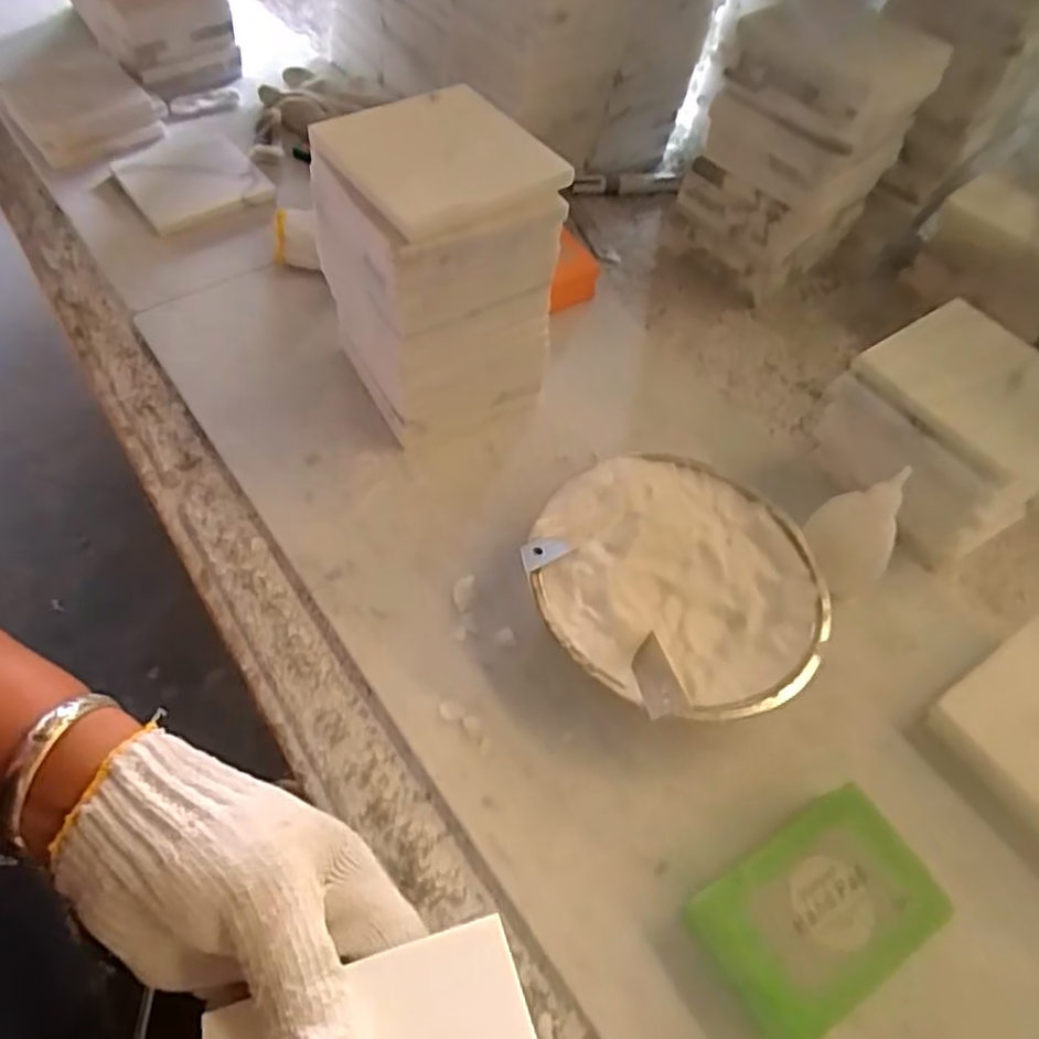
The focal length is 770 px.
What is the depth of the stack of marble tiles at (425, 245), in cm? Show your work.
Opposite edges: (443, 88), (443, 445)
Actual size ~ 21.0 cm
Size in the image = 445 - 88 = 357 px
Distance = focal length * actual size / size in the image = 770 * 21.0 / 357 = 45.3 cm
